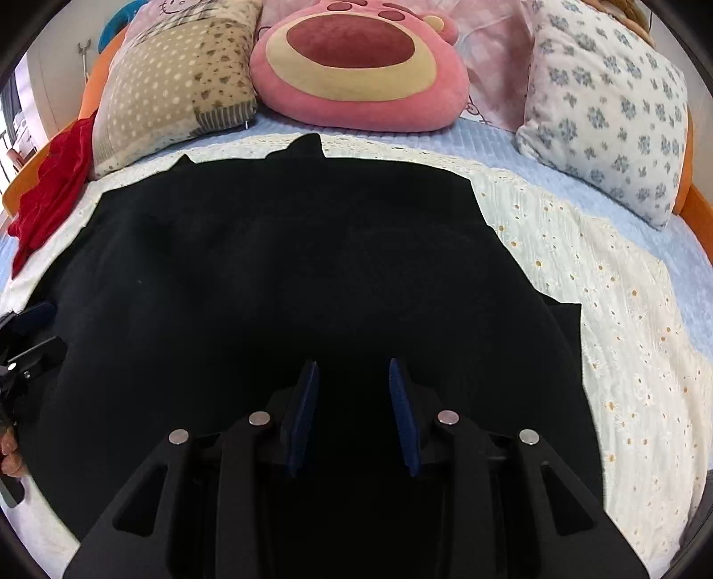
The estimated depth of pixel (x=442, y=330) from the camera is 131 millimetres.
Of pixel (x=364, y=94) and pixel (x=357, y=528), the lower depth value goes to pixel (x=357, y=528).
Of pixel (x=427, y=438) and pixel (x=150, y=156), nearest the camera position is pixel (x=427, y=438).
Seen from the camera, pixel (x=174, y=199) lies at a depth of 191 millimetres.
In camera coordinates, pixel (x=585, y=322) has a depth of 157 millimetres.
